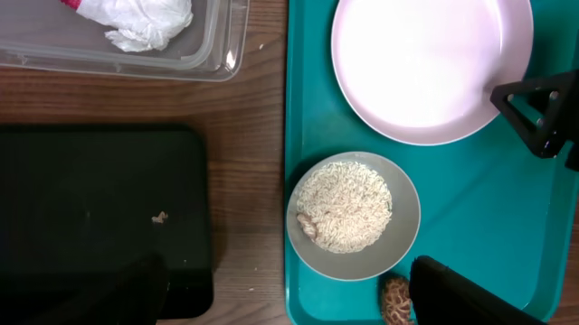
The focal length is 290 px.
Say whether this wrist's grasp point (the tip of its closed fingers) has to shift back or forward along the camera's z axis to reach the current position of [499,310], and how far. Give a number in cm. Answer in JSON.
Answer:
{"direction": "back", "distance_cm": 3.5}

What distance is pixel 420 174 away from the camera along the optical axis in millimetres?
305

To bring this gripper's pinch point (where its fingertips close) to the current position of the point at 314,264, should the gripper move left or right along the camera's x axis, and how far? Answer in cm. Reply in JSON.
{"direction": "right", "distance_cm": 2.4}

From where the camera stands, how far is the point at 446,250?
0.32 m

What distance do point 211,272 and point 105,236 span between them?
0.11 meters

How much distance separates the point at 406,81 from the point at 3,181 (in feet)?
1.33

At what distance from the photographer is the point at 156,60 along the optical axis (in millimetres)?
273

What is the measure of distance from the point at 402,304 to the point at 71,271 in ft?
1.12

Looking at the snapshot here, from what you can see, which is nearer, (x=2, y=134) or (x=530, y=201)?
(x=2, y=134)

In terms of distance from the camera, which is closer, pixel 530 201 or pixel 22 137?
pixel 22 137

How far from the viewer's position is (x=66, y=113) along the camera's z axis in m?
0.28

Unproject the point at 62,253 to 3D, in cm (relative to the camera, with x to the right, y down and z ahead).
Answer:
(-23.4, 9.2, 29.8)

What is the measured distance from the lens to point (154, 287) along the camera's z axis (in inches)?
3.38

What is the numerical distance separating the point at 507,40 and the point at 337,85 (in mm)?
169

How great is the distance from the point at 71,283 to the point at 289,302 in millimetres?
229

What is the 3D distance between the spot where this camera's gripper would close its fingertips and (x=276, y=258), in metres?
0.23

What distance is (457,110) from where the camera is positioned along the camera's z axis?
0.962 ft

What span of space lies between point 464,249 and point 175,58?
359 millimetres

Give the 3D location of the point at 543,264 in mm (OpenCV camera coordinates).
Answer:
(283, 114, 326)

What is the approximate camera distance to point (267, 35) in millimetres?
278

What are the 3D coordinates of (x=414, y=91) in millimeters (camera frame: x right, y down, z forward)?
(122, -71, 289)

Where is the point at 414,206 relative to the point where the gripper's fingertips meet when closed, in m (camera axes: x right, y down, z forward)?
(0.114, 0.005, 0.172)

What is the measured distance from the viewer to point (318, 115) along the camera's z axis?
11.41 inches

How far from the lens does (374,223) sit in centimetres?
29.5
